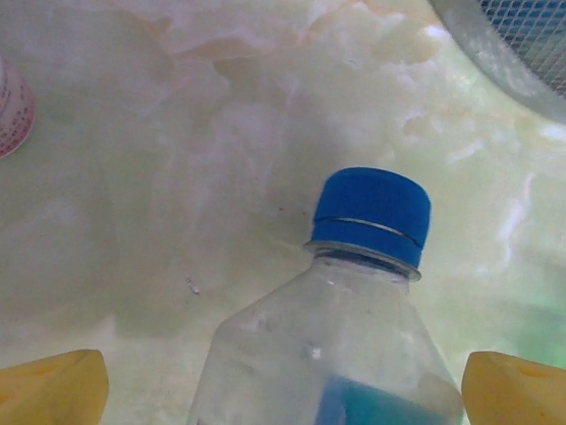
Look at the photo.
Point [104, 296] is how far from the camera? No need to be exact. roughly 11 centimetres
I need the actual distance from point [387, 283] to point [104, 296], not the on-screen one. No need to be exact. roughly 8 centimetres
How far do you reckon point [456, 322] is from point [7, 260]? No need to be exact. roughly 15 centimetres
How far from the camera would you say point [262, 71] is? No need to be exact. roughly 13 centimetres
